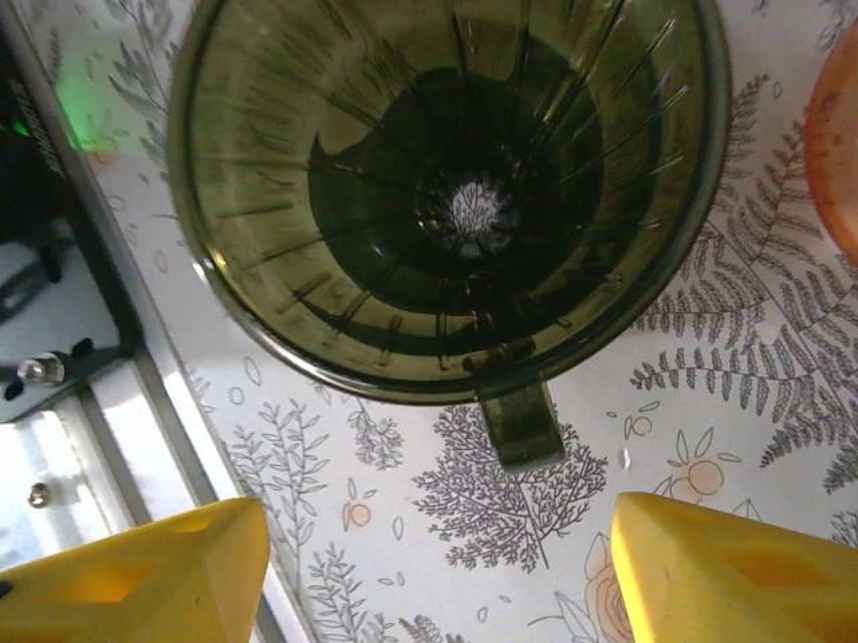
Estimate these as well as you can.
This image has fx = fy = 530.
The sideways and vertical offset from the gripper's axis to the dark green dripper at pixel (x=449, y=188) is 0.005 metres right and 0.039 metres up.
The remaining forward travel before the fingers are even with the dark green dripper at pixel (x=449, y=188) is 0.103 metres.
